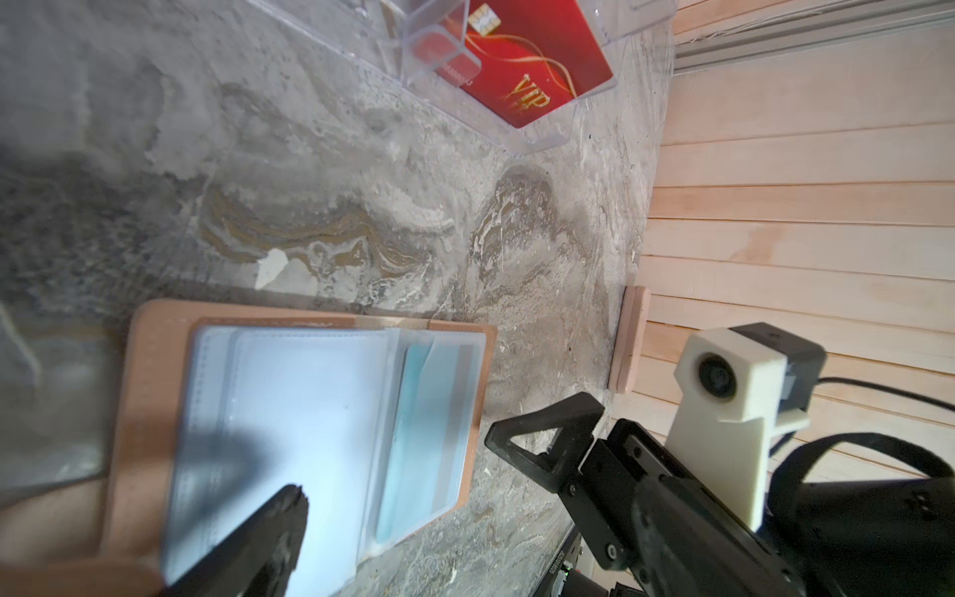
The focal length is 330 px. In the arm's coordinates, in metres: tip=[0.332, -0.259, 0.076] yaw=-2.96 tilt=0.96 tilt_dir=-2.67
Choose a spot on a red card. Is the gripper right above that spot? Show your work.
Red card: pixel (535, 46)
Going straight down, the gripper lands at: (348, 434)
Gap right in the picture ≈ 0.076 m
Gap up in the picture ≈ 0.137 m
Picture right, in the arm's axes = (cos(yaw), sin(yaw)) = (cos(-2.96), sin(-2.96)) = (-0.984, -0.181)
Picture up, in the arm's axes = (-sin(yaw), cos(yaw)) = (0.181, -0.984)
Move = gap right * picture right + gap up * picture up = 0.076 * (-0.984, -0.181) + 0.137 * (0.181, -0.984) = (-0.050, -0.149) m
Goal = tip + move = (0.332, -0.259) + (-0.050, -0.149) = (0.282, -0.408) m
Distance to move = sqrt((-0.050)^2 + (-0.149)^2) = 0.157 m
Lined up (within 0.02 m)? 0.157 >= 0.02, so no
